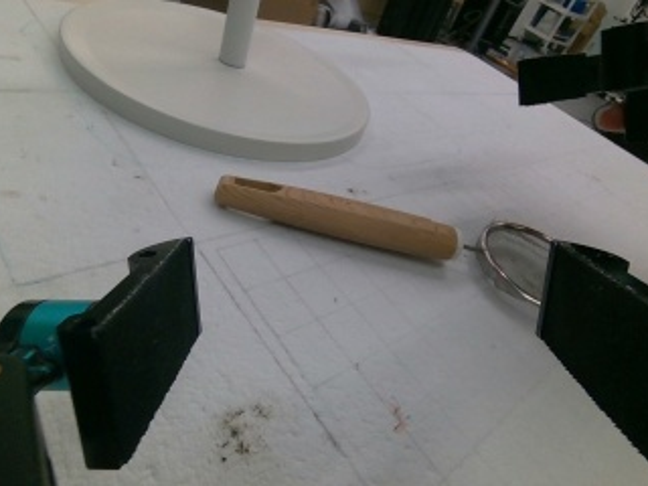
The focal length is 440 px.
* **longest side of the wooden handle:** 0.122 metres
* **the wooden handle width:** 0.018 metres
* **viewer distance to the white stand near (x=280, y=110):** 0.281 metres
